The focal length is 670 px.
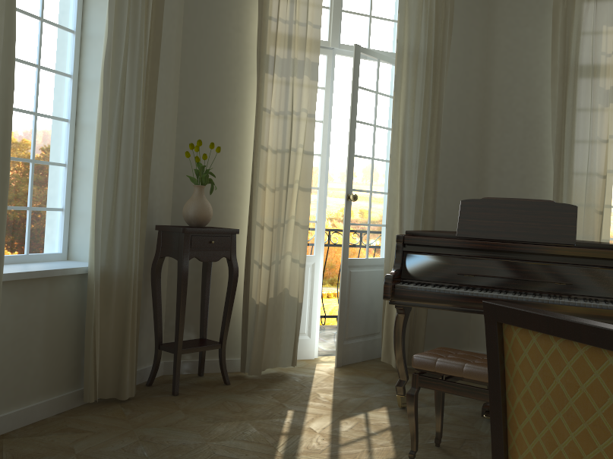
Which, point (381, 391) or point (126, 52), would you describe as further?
point (381, 391)

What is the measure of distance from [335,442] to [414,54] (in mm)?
3294

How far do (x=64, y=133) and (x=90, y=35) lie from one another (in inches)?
26.5

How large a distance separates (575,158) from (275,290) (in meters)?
2.78

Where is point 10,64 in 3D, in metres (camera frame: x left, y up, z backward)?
(1.39, 0.78, -3.14)

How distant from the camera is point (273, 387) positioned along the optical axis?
4864 mm

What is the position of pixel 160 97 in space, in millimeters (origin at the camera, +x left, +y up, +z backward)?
(1038, 941, -4763)

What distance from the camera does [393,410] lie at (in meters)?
4.46

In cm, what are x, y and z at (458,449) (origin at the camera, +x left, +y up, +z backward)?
(-84, -122, -379)

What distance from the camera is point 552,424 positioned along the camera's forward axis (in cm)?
143

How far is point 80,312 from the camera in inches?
162

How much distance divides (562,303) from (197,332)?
263cm

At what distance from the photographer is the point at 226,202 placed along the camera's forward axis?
5171 mm

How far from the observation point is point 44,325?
385 cm

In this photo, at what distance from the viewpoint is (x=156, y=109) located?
4.72m

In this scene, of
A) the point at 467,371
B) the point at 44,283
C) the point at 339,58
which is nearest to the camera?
the point at 467,371

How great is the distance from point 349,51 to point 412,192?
140cm

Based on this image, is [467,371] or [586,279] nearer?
[467,371]

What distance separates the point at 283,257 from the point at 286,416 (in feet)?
4.66

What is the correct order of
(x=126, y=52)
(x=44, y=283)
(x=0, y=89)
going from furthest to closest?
1. (x=126, y=52)
2. (x=44, y=283)
3. (x=0, y=89)

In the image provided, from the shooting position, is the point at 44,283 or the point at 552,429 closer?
the point at 552,429

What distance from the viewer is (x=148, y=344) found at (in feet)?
15.9

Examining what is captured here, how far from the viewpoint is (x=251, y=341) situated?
5.12 meters
